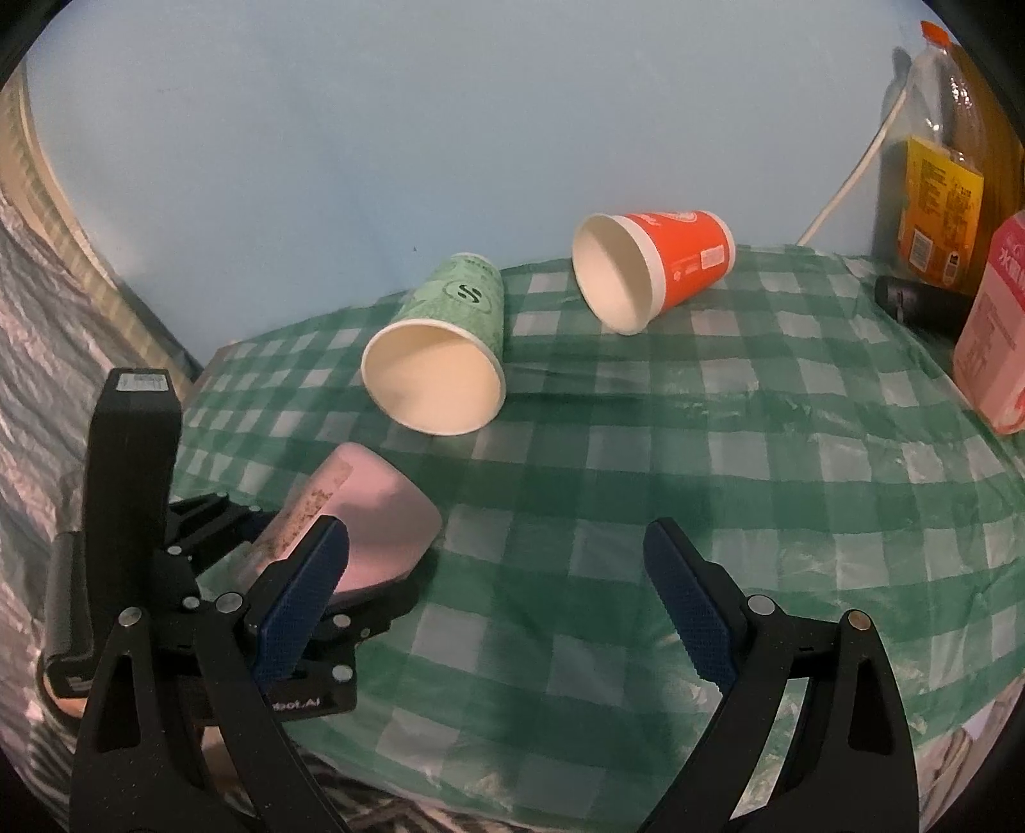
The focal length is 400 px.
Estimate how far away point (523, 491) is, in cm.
21.1
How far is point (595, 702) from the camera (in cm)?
13.0
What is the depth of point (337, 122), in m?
0.258
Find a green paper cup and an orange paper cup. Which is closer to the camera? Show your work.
Green paper cup: at (432, 368), depth ≈ 26.8 cm
Orange paper cup: at (649, 255), depth ≈ 20.4 cm
Depths: 20.4 < 26.8
Closer: orange paper cup
